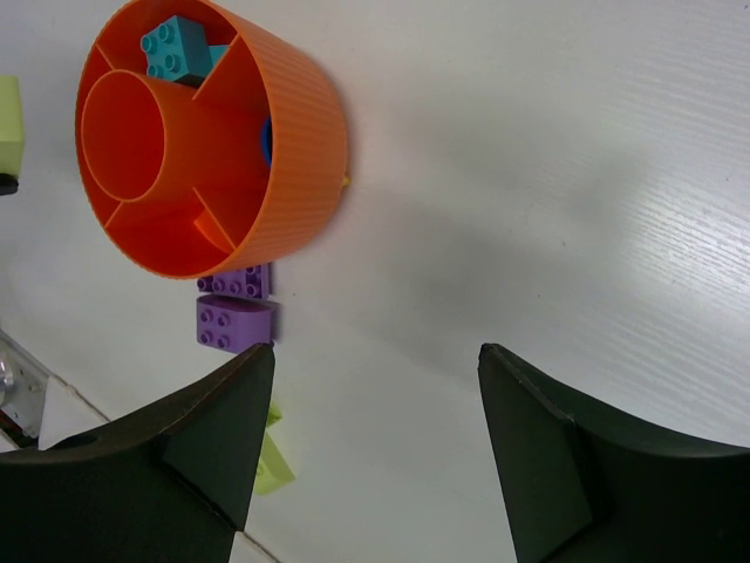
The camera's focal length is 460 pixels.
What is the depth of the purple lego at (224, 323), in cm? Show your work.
Actual size ≈ 5.3 cm
Edges: (196, 319), (271, 330)
Size in pixels = √((271 - 196)² + (330 - 319)²) = 76 px
Depth = focal length × actual size / size in pixels = 460 × 5.3 / 76 = 32.1 cm
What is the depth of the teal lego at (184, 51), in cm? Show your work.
Actual size ≈ 3.7 cm
Edges: (146, 60), (208, 46)
Size in pixels = √((208 - 146)² + (60 - 46)²) = 64 px
Depth = focal length × actual size / size in pixels = 460 × 3.7 / 64 = 26.6 cm
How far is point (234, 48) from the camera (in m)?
0.217
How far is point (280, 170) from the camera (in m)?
0.221
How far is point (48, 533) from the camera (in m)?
0.054
